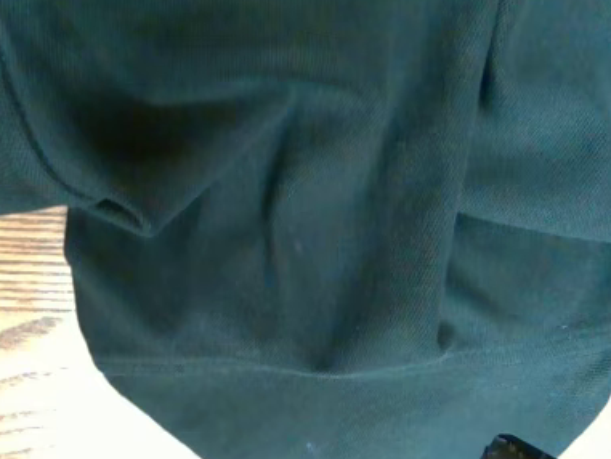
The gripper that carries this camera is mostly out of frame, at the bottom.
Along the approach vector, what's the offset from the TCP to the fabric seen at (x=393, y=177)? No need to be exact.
Estimated 7 centimetres.
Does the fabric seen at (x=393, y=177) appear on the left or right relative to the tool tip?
Right, I think.
